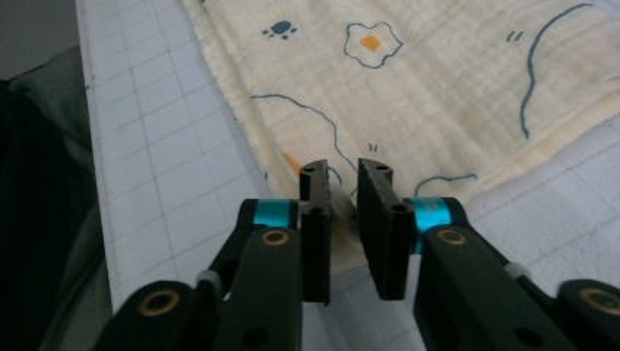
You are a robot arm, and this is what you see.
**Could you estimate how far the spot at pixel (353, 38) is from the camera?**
The spot at pixel (353, 38) lies at roughly 15.6cm from the camera.

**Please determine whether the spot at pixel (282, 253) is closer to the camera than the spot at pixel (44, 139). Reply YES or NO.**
YES.

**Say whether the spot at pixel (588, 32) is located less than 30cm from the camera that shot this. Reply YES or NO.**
YES.

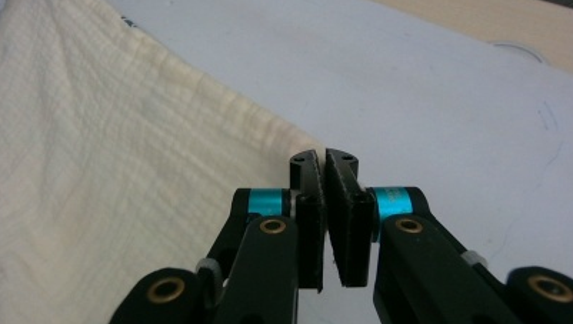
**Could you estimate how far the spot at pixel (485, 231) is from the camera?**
The spot at pixel (485, 231) lies at roughly 15.2cm from the camera.

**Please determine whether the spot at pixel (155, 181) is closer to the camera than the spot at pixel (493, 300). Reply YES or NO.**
NO.

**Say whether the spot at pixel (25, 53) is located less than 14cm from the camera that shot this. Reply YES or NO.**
NO.

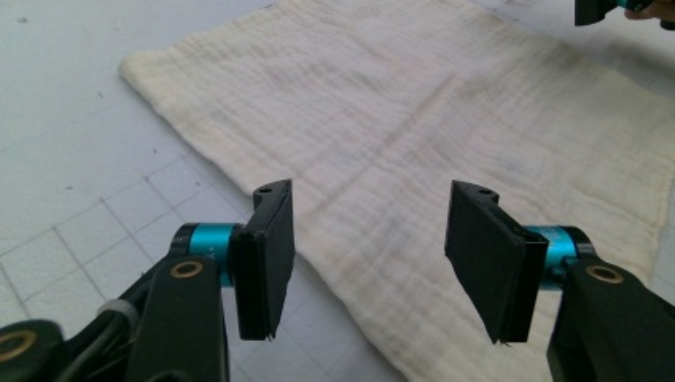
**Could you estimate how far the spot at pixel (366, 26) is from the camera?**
The spot at pixel (366, 26) lies at roughly 28.4cm from the camera.

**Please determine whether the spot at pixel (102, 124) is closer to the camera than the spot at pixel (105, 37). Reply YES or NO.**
YES.

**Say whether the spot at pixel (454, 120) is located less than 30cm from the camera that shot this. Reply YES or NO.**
YES.

